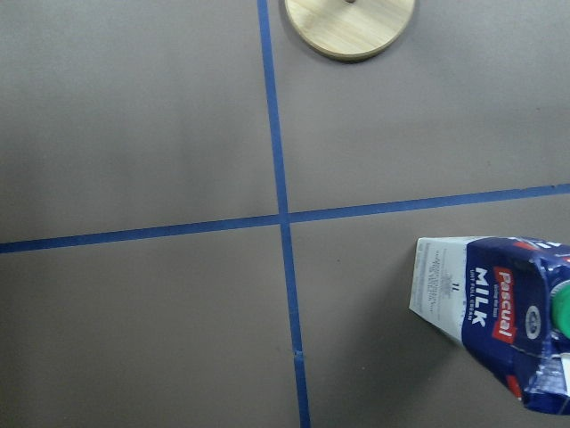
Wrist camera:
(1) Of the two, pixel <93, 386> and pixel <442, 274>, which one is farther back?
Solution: Pixel <93, 386>
